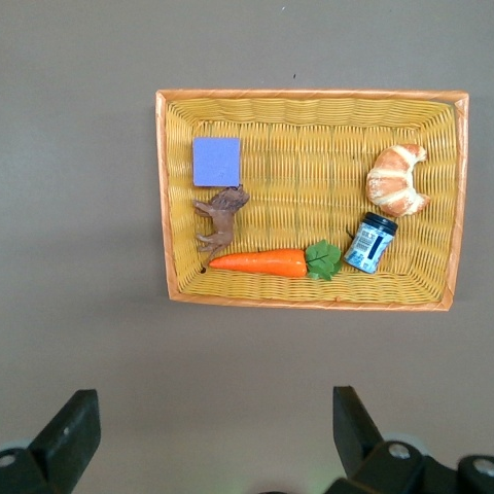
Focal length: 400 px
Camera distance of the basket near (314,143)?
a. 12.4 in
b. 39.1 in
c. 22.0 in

c

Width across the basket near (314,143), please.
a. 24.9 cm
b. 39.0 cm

b

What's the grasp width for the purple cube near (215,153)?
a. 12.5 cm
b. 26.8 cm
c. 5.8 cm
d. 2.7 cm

c

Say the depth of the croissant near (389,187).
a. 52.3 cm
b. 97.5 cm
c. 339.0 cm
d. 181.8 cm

a

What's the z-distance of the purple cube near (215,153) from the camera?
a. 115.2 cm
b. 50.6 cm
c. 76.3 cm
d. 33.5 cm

b

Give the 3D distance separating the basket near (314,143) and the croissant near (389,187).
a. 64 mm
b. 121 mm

b

